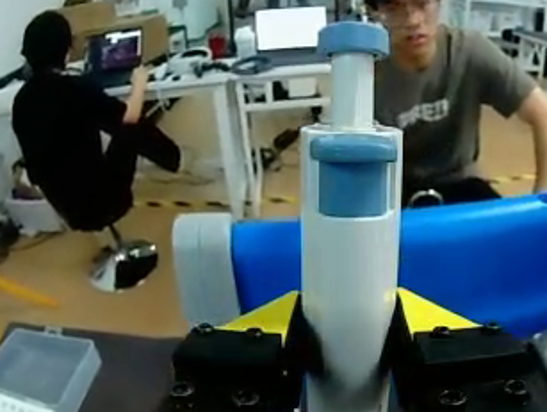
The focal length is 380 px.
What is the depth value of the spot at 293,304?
Approx. 0.102 metres.
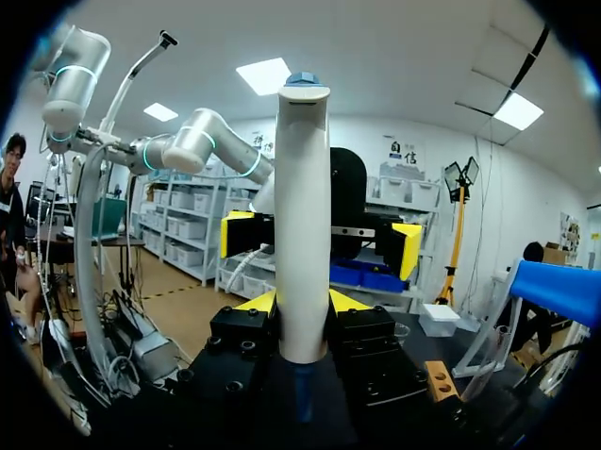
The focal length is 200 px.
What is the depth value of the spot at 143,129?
Approx. 3.292 metres.
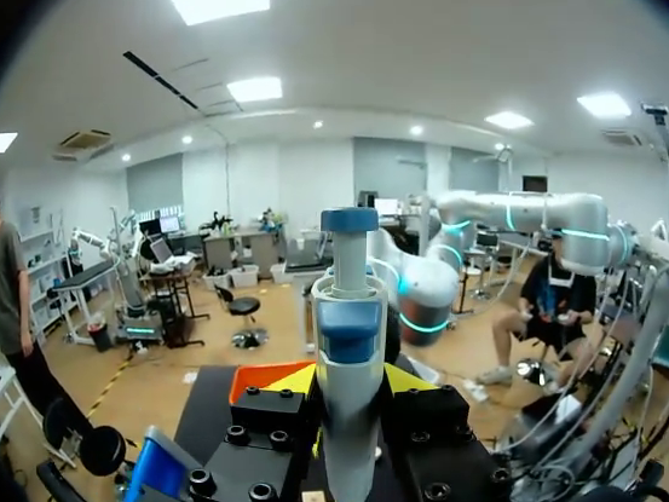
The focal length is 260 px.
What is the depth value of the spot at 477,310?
Approx. 2.620 metres.
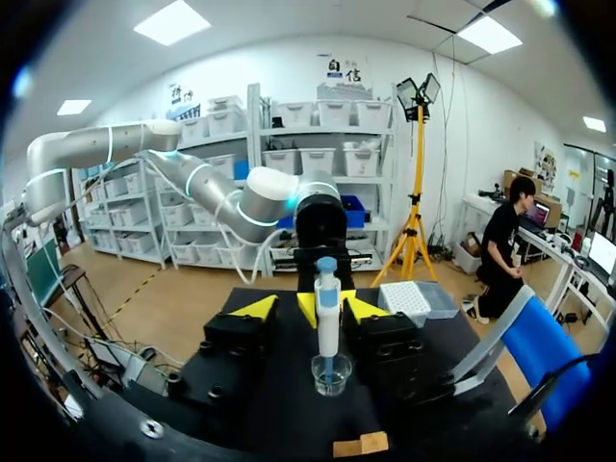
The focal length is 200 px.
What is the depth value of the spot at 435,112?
Approx. 1.767 metres.
